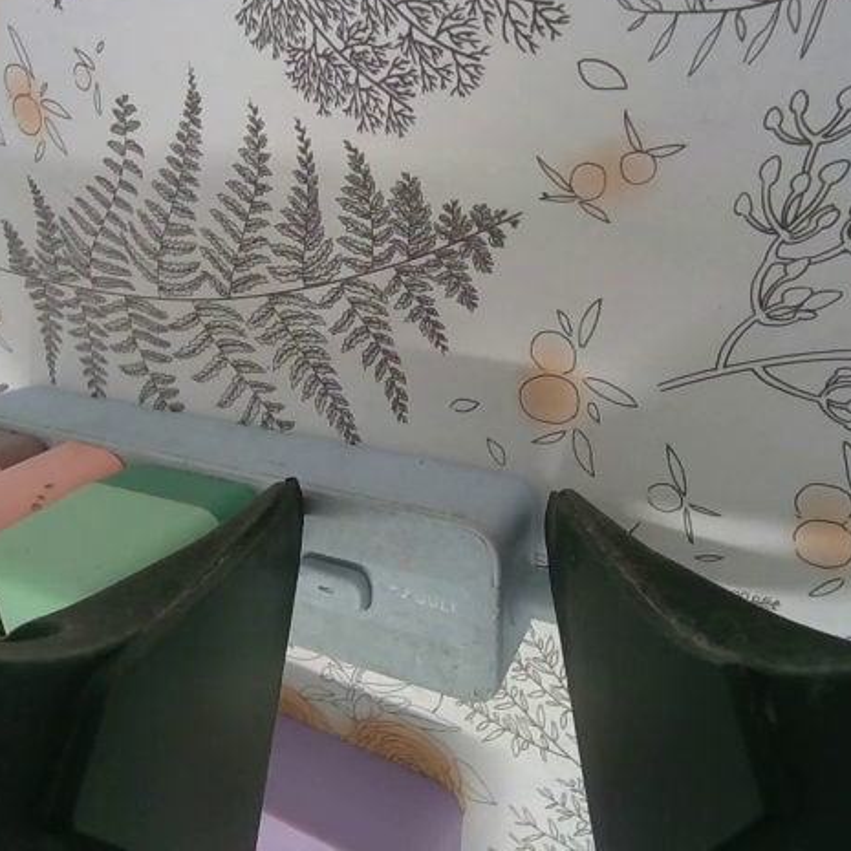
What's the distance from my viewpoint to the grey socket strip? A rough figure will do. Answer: About 14 centimeters.
